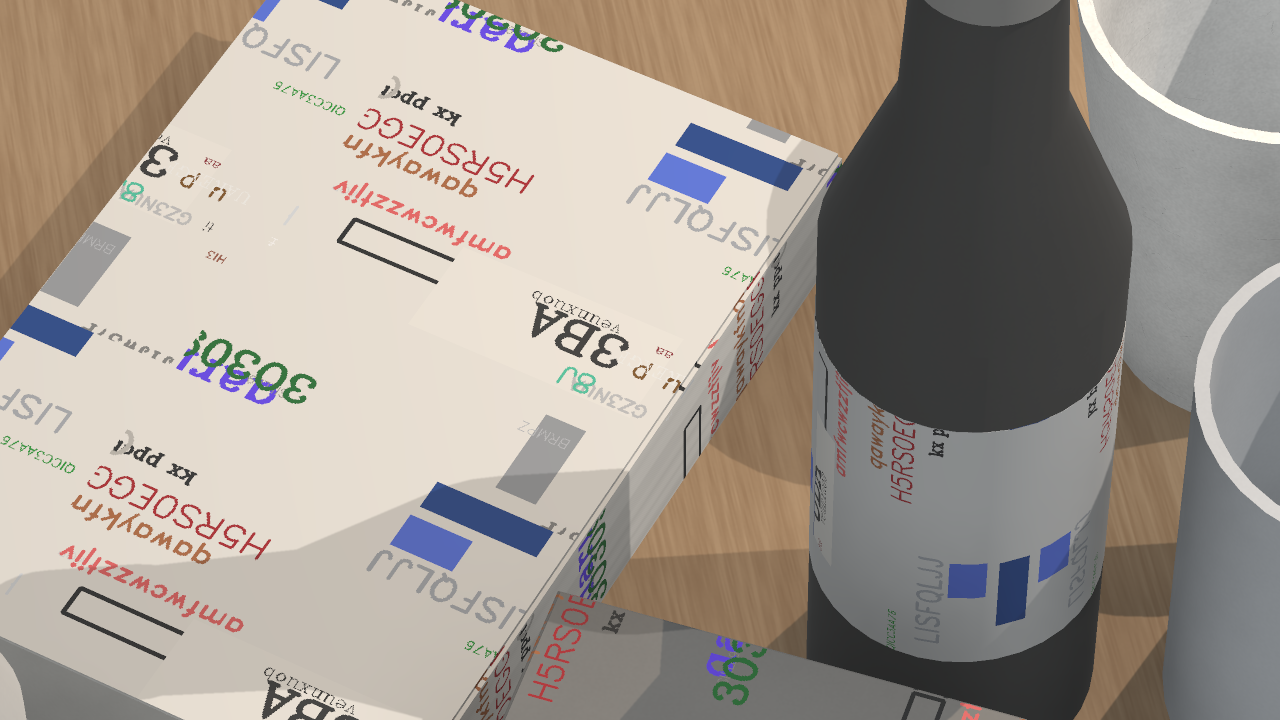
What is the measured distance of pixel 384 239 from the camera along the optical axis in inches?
48.78

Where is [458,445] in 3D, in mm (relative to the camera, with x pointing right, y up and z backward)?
(-38, -18, -1204)

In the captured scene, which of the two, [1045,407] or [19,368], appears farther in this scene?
[19,368]

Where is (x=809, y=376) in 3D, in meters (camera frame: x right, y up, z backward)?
(0.037, -0.004, -1.255)

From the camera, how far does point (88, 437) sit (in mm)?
1206

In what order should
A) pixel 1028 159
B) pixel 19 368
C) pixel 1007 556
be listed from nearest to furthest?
pixel 1028 159 → pixel 1007 556 → pixel 19 368

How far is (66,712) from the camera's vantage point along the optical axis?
1.189 m

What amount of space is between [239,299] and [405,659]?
0.101 metres

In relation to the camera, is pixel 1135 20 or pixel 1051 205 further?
pixel 1135 20

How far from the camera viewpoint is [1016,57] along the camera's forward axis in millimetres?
1040

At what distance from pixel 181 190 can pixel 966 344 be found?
234mm

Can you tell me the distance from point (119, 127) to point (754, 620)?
0.645 ft

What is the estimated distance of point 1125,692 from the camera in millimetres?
1203

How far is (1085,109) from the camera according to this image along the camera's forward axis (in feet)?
4.272

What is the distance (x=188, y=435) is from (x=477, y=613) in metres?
0.076

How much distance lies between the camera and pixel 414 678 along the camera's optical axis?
45.97 inches

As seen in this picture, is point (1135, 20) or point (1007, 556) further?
point (1135, 20)

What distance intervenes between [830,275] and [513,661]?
131 mm

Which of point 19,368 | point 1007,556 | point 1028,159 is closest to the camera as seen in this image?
point 1028,159

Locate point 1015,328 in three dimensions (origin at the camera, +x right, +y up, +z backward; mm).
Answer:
(70, 6, -1079)

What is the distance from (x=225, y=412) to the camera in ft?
3.970

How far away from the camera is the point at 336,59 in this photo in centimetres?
127.1

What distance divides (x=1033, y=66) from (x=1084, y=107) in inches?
10.25
